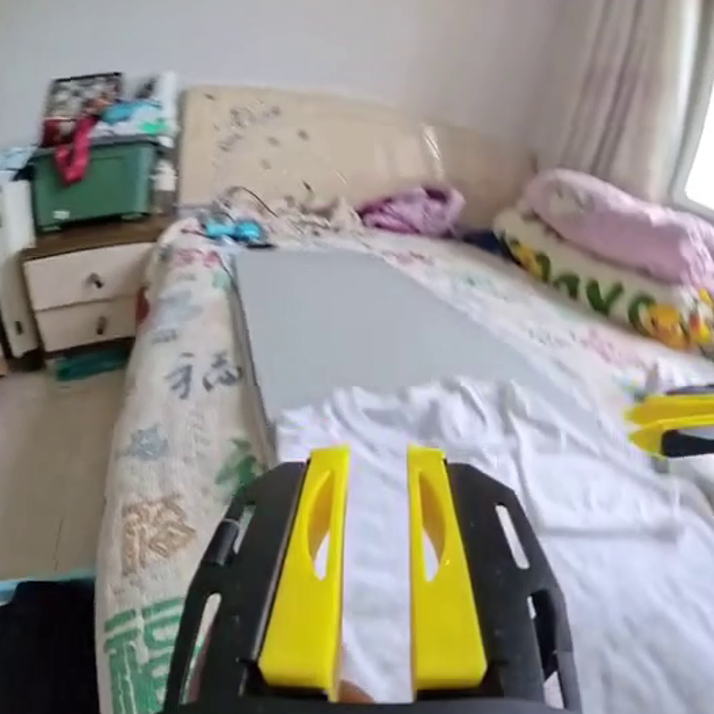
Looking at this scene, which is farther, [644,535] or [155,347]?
[155,347]

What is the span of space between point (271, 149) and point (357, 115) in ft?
1.504

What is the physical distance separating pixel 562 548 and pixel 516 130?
8.305 feet

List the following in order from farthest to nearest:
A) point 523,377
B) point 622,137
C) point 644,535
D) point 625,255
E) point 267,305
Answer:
point 622,137
point 625,255
point 267,305
point 523,377
point 644,535

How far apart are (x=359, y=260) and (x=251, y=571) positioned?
1106 mm

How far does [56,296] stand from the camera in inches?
44.58

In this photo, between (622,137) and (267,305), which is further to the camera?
(622,137)

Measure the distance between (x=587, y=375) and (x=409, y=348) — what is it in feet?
1.202

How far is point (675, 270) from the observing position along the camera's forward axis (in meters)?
0.978

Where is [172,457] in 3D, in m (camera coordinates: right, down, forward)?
(-0.197, 0.098, 0.366)

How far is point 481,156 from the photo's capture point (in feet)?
6.739

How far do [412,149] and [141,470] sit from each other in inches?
80.56

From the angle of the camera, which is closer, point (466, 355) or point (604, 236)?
point (466, 355)

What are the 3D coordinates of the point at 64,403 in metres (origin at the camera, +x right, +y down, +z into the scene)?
(-1.054, 0.108, 1.134)

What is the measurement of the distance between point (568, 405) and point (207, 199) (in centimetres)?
169.6

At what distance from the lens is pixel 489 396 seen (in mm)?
504

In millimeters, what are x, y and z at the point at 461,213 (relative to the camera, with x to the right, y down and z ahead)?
(552, -802, 1995)

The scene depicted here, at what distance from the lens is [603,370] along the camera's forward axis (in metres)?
0.700

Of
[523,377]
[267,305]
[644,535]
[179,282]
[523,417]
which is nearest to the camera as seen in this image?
[644,535]

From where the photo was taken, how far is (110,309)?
4.079ft

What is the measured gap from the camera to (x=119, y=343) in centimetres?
132.7

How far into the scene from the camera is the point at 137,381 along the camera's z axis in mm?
507

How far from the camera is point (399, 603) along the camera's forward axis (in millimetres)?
227
